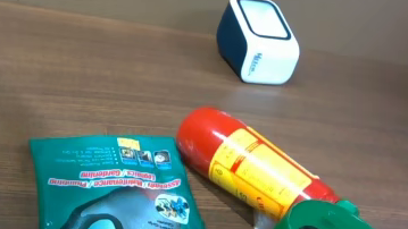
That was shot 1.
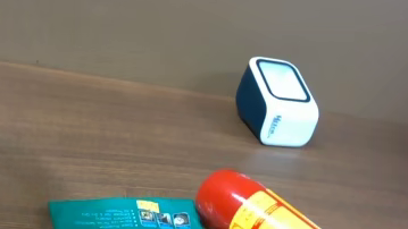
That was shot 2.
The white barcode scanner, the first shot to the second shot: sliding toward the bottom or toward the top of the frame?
toward the bottom
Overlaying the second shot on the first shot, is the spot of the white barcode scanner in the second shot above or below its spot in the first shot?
below
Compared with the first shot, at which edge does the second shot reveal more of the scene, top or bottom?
top
